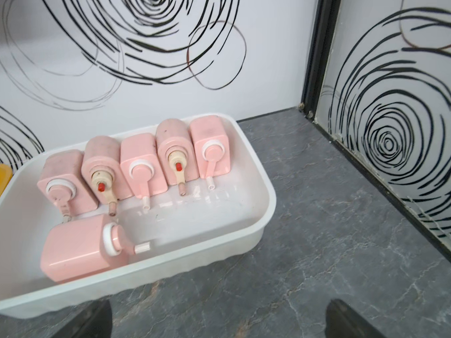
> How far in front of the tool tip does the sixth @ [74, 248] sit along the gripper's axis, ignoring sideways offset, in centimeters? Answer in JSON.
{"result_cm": 11.5}
